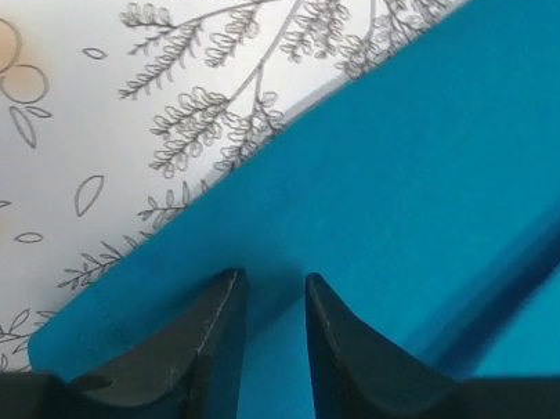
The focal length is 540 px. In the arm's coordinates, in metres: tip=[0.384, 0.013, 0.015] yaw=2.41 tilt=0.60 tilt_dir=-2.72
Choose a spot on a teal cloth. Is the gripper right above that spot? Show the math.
Teal cloth: at (439, 163)
Where the gripper would land: (268, 279)
Error right in the picture ≈ 0.050 m
Error up in the picture ≈ 0.029 m
Picture right, in the arm's axes = (cos(yaw), sin(yaw)) = (cos(2.41), sin(2.41)) = (-0.744, 0.668)
Picture up, in the arm's axes = (-sin(yaw), cos(yaw)) = (-0.668, -0.744)
Move = error right × picture right + error up × picture up = 0.050 × (-0.744, 0.668) + 0.029 × (-0.668, -0.744) = (-0.057, 0.012) m
Target = tip + move = (0.384, 0.013) + (-0.057, 0.012) = (0.327, 0.025) m
Distance to move = √((-0.057)² + 0.012²) = 0.058 m
Lined up (within 0.02 m)? 0.058 ≥ 0.02, so no
